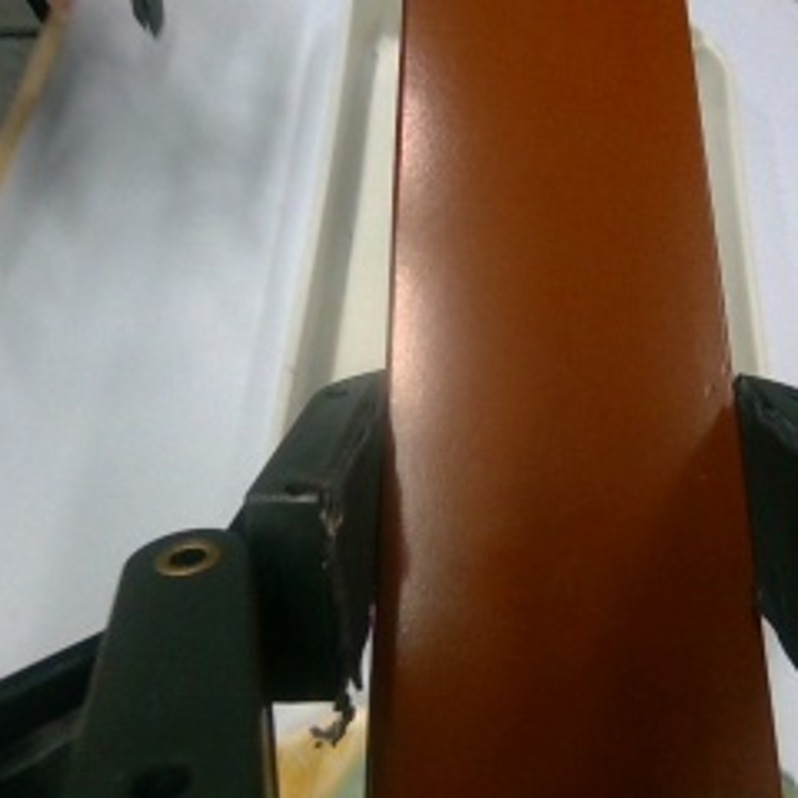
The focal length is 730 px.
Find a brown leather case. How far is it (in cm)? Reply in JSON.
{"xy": [570, 676], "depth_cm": 7.8}
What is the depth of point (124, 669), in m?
0.052
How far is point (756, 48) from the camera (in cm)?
45.8
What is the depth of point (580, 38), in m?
0.103
